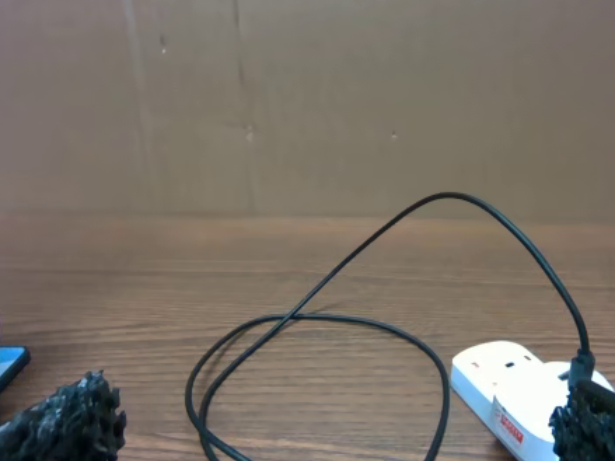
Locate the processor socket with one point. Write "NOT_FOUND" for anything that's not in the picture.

NOT_FOUND

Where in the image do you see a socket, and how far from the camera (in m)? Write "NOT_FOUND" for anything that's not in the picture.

[512, 391], 0.261m

